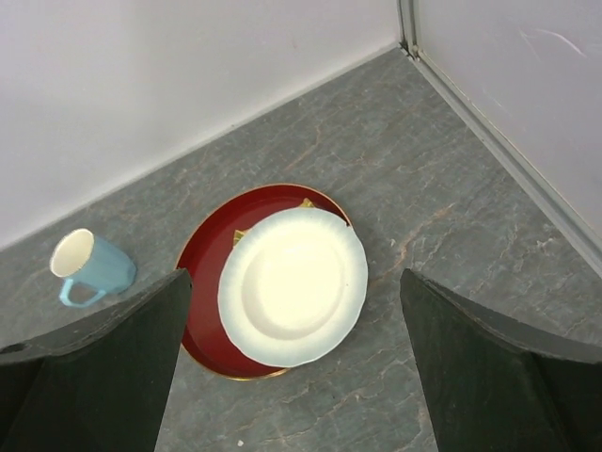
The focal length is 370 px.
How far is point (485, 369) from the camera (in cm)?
8.2
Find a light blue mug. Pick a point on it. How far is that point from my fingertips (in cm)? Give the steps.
Where the fingertips would meet: at (294, 278), depth ≈ 14.9 cm
Light blue mug: at (85, 259), depth ≈ 60.1 cm
Forward = object depth − fingertip depth = 60.1 − 14.9 = 45.2 cm
Right of the fingertips ≈ -35.1 cm
Down from the fingertips ≈ 3.3 cm
Total distance = √(forward² + right² + down²) = √(45.2² + (-35.1)² + 3.3²) = 57.3 cm
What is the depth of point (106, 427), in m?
0.085
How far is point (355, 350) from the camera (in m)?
0.459
